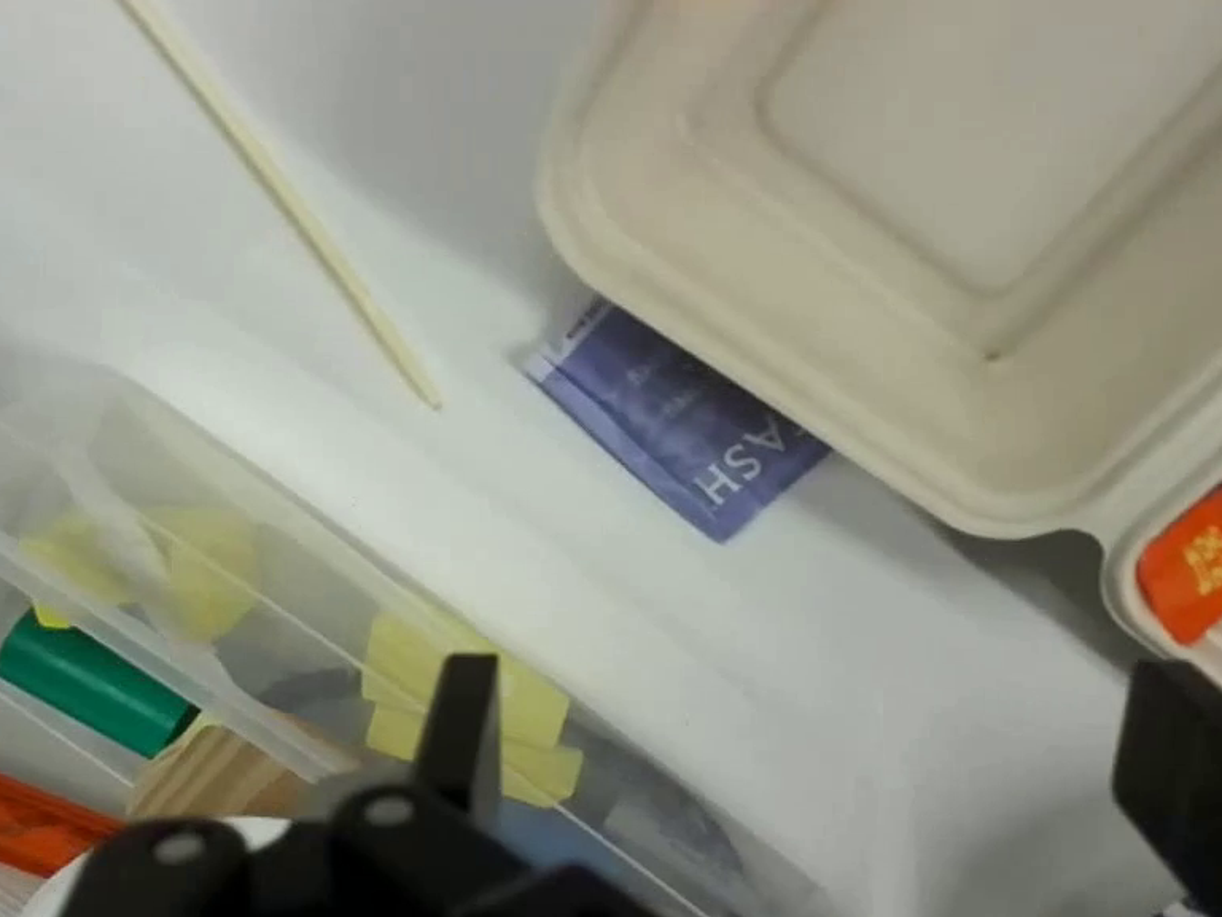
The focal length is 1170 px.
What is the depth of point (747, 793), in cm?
38.4
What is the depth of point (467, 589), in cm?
36.4
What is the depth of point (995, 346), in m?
0.294
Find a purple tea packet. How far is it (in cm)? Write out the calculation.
Pixel: (715, 451)
Opposite edges: (563, 334), (775, 497)
Size in pixels = √((775 - 563)² + (497 - 334)²) = 267 px
Actual size ≈ 7.4 cm
Depth = focal length × actual size / size in pixels = 1170 × 7.4 / 267 = 32.4 cm
